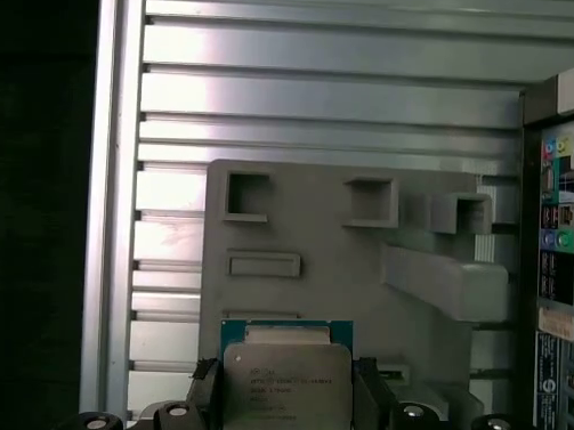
The grey moulded plastic tray located at column 341, row 284 — depth?
Approx. 36.3 centimetres
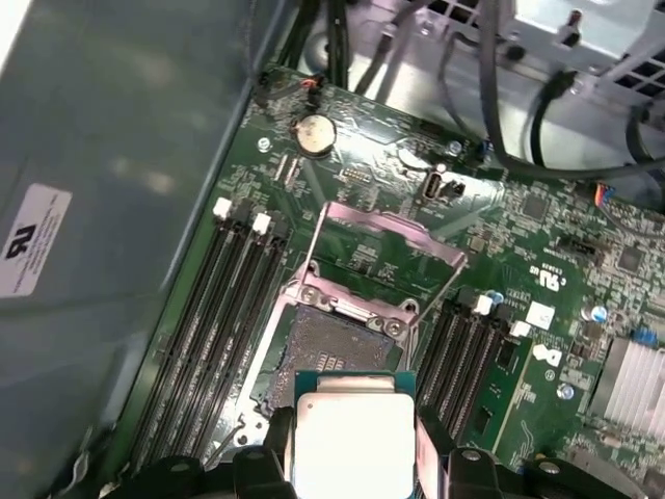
The open socket located at column 324, row 348 — depth?
Approx. 21.2 centimetres
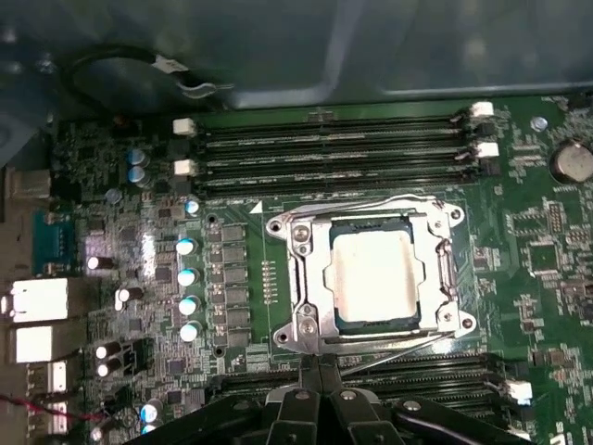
The cpu located at column 378, row 276 — depth?
Approx. 18.2 centimetres
